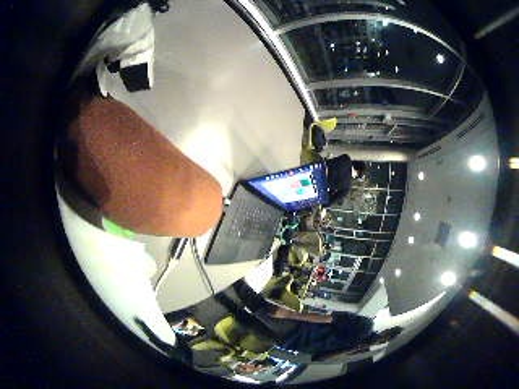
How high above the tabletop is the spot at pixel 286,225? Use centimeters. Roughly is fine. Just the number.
4

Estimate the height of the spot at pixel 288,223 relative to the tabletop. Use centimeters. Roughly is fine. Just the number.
4

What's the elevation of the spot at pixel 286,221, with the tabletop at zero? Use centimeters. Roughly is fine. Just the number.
3

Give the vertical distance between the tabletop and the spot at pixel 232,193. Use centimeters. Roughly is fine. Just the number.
0

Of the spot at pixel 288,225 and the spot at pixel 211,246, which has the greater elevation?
spot at pixel 288,225

